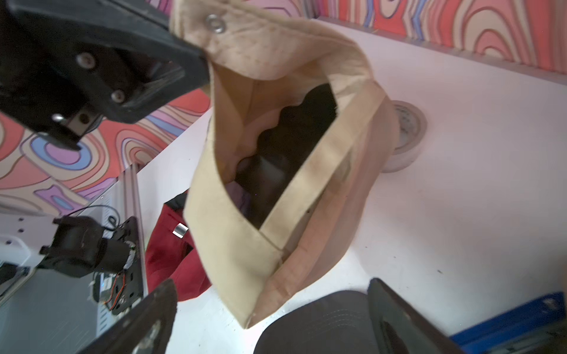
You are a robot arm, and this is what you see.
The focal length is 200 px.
Please say whether the tape roll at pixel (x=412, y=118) lies to the right of the robot's hand.
Yes

how far ahead along the gripper direction is the tape roll
Reply in plain English.
23.8 cm forward.

In the image seen by the wrist camera, must the arm shift upward or downward to aim at the tape roll? Reply in plain English.
Go up to aim at the tape roll.

